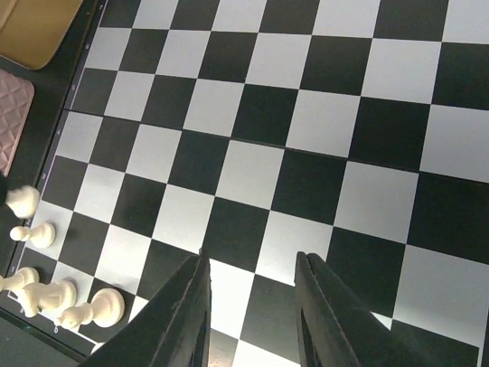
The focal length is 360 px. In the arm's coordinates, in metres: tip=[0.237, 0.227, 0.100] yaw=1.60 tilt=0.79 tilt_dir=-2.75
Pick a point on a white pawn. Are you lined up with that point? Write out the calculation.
White pawn: at (106, 310)
Going straight down, the gripper lands at: (306, 264)
Error right in the image ≈ -0.106 m
Error up in the image ≈ -0.026 m
Image right, in the arm's axes = (cos(yaw), sin(yaw)) = (cos(1.60), sin(1.60)) = (-0.029, 1.000)
Image up, in the arm's axes = (-sin(yaw), cos(yaw)) = (-1.000, -0.029)
Move = error right × image right + error up × image up = -0.106 × (-0.029, 1.000) + (-0.026) × (-1.000, -0.029) = (0.029, -0.105) m
New position = tip + move = (0.237, 0.227) + (0.029, -0.105) = (0.266, 0.122) m
Distance to move = √(0.029² + (-0.105)²) = 0.109 m
Lined up (within 0.02 m)? 0.109 ≥ 0.02, so no
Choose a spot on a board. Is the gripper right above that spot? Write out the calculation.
Board: at (283, 95)
Going straight down, the gripper lands at: (306, 264)
Error right in the image ≈ -0.009 m
Error up in the image ≈ 0.085 m
Image right, in the arm's axes = (cos(yaw), sin(yaw)) = (cos(1.60), sin(1.60)) = (-0.029, 1.000)
Image up, in the arm's axes = (-sin(yaw), cos(yaw)) = (-1.000, -0.029)
Move = error right × image right + error up × image up = -0.009 × (-0.029, 1.000) + 0.085 × (-1.000, -0.029) = (-0.085, -0.011) m
New position = tip + move = (0.237, 0.227) + (-0.085, -0.011) = (0.152, 0.216) m
Distance to move = √((-0.085)² + (-0.011)²) = 0.086 m
Lined up (within 0.02 m)? 0.086 ≥ 0.02, so no
